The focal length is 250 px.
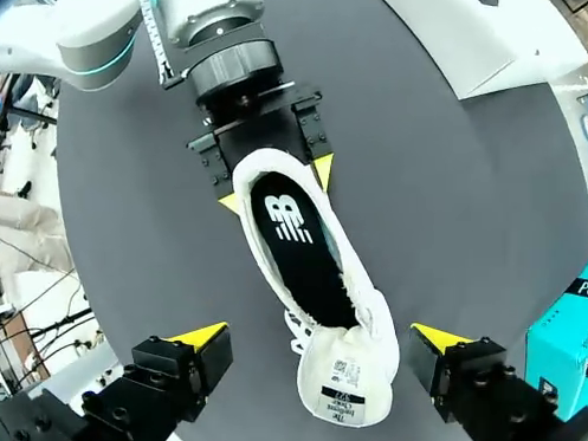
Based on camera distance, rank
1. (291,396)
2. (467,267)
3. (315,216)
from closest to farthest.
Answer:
(315,216), (467,267), (291,396)

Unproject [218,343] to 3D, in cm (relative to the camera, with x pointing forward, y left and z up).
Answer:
(9.5, 3.4, -5.3)

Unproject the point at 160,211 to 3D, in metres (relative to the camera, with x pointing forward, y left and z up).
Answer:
(0.298, 0.179, 0.015)

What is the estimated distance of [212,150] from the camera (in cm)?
22.3

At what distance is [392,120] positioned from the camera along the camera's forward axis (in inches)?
10.66

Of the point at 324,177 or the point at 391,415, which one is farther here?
the point at 391,415

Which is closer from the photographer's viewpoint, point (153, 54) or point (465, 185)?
point (465, 185)

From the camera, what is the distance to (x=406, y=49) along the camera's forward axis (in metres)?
0.266

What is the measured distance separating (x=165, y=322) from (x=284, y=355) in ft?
0.579

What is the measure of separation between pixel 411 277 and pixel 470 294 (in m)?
0.101

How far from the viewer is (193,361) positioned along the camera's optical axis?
75mm

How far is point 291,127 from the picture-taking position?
281 mm

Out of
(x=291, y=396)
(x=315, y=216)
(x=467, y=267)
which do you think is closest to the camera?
(x=315, y=216)

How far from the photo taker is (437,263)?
268 millimetres

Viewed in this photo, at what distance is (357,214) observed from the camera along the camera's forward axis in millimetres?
276

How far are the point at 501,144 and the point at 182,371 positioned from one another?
41.8 centimetres

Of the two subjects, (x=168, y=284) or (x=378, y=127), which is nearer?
(x=378, y=127)

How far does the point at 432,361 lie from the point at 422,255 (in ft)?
0.752

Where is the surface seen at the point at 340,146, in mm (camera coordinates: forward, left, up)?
(277, -52, 87)

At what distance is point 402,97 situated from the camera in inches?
10.59

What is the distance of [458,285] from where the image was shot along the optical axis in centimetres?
26.5

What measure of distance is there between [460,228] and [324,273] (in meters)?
0.186

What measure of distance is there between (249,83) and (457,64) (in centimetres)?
27.2
